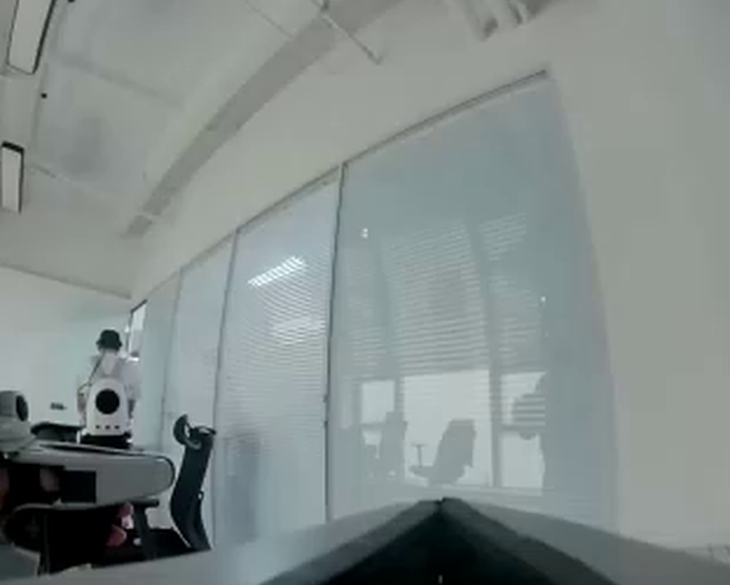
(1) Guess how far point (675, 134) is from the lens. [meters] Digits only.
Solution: 0.761
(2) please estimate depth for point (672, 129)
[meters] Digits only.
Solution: 0.767
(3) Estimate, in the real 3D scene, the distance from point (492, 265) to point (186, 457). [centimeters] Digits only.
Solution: 173.6
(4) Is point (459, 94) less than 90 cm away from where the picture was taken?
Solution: nope
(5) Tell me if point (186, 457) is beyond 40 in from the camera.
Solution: yep
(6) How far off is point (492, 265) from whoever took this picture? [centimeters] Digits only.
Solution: 107.7
